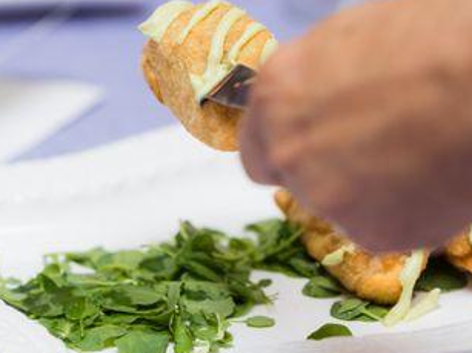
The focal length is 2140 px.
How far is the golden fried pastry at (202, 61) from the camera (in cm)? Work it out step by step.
Edge pixels: (211, 0), (211, 149)
Real size ≈ 6.4 cm
Size in pixels = 149 - 0 = 149 px
Depth = focal length * real size / size in pixels = 2140 * 6.4 / 149 = 91.9 cm
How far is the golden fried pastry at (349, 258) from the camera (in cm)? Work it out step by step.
Edge pixels: (274, 200), (411, 269)
Real size ≈ 6.7 cm
Size in pixels = sqrt((411 - 274)^2 + (269 - 200)^2) = 153 px
Depth = focal length * real size / size in pixels = 2140 * 6.7 / 153 = 93.7 cm
